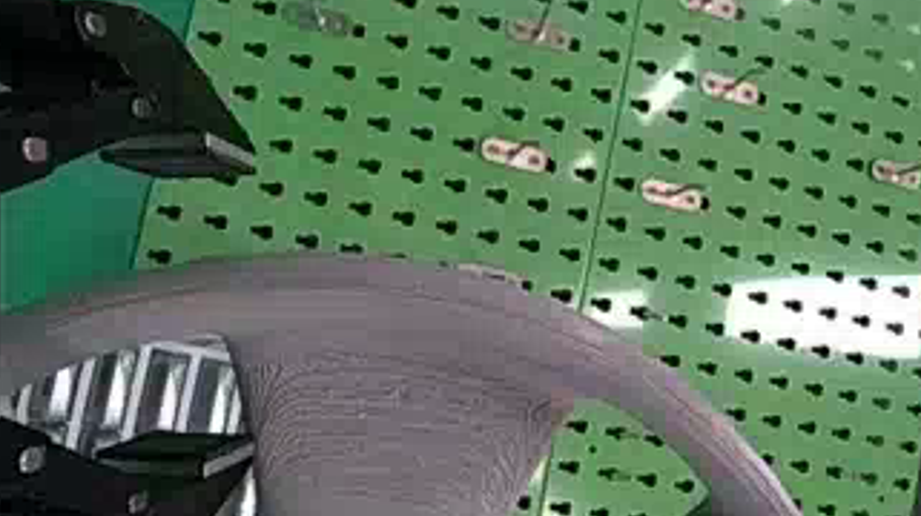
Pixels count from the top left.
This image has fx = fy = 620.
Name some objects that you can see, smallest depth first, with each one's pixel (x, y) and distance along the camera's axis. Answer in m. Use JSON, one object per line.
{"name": "metal pegboard hook", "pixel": [523, 156], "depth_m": 0.717}
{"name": "metal pegboard hook", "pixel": [669, 196], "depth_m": 0.745}
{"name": "metal pegboard hook", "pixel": [741, 90], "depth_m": 0.760}

